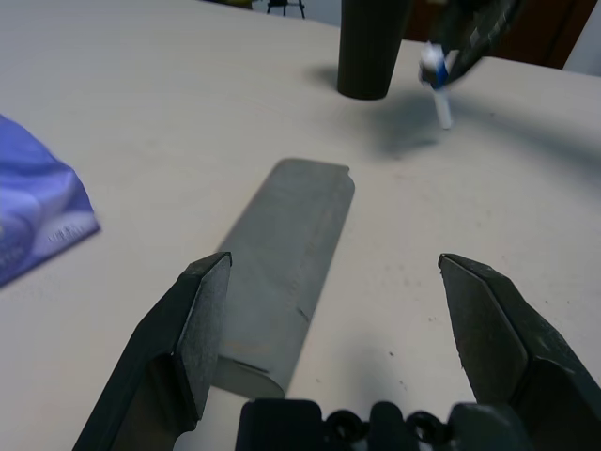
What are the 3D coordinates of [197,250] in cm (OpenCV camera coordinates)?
(-6.1, 1.3, 22.0)

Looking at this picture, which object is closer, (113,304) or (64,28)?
(113,304)

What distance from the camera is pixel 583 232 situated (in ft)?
0.839

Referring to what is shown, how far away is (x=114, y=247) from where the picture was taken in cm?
21.8

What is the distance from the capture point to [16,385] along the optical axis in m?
0.155

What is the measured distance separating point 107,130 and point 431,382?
323mm

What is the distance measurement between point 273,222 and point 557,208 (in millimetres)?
221

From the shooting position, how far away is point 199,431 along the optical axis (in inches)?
5.74

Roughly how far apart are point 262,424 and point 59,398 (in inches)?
5.51

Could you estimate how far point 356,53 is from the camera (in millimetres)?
385

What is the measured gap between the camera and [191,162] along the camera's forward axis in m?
0.294

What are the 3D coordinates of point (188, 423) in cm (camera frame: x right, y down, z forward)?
(-2.6, 4.4, 8.3)

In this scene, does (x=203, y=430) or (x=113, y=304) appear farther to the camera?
(x=113, y=304)

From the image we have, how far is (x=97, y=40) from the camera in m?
0.529

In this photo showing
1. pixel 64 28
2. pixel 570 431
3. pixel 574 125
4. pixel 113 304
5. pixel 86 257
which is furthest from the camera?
pixel 64 28

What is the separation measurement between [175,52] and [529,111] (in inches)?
18.00

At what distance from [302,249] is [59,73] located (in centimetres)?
41.1

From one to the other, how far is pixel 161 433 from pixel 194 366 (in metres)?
0.015

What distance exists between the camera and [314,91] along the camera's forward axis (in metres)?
0.428

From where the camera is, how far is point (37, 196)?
184 mm

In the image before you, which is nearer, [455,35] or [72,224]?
[72,224]

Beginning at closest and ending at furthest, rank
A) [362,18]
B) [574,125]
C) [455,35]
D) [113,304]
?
1. [113,304]
2. [455,35]
3. [362,18]
4. [574,125]

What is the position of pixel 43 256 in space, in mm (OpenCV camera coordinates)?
(-140, 16, 200)
